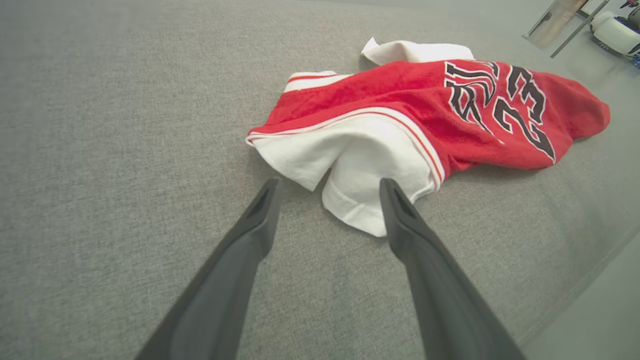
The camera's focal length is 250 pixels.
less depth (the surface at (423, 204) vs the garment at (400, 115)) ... garment at (400, 115)
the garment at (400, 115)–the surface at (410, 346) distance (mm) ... 144
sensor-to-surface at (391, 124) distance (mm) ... 147
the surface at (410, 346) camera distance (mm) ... 146
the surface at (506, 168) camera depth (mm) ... 236
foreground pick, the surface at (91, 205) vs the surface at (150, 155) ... surface at (91, 205)
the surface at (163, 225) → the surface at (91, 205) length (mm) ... 43
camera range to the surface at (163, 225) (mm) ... 140
